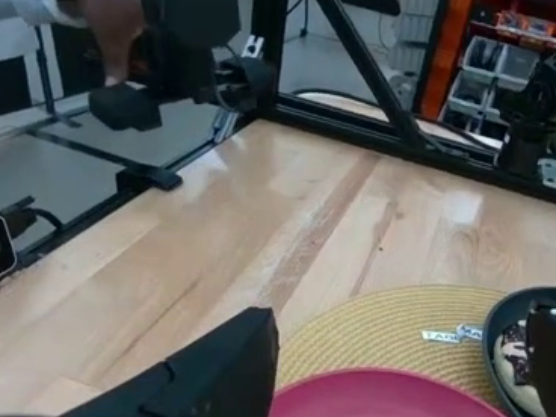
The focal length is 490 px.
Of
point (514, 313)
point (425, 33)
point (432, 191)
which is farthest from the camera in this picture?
point (425, 33)

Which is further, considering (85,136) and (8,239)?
(85,136)

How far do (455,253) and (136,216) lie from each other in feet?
0.985

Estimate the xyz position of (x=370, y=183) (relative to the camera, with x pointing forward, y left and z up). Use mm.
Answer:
(572, -111, 29)

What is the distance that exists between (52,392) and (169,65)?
27.4cm

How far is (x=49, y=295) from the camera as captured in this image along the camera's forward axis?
367 millimetres

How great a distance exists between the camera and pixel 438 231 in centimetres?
49.2

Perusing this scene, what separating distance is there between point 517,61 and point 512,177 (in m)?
1.817

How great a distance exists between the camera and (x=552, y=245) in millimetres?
490

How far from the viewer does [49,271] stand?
0.389 m

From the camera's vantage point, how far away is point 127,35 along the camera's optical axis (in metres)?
0.435

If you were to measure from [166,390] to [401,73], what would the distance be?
9.273 feet

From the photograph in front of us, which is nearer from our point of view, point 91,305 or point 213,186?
point 91,305

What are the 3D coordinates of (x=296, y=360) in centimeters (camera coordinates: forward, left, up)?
(32.7, -1.3, -10.2)

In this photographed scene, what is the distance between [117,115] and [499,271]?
1.230 ft

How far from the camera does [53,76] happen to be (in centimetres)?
266.7

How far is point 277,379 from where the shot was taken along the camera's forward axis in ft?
1.021

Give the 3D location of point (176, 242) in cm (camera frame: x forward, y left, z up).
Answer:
(43.5, 8.4, -3.0)

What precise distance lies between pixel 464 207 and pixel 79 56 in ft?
8.810

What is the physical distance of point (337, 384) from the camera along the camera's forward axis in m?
0.284

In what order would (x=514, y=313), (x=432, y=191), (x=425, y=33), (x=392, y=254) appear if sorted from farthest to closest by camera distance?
(x=425, y=33) > (x=432, y=191) > (x=392, y=254) > (x=514, y=313)

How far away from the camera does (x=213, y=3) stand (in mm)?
431

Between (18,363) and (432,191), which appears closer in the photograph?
(18,363)
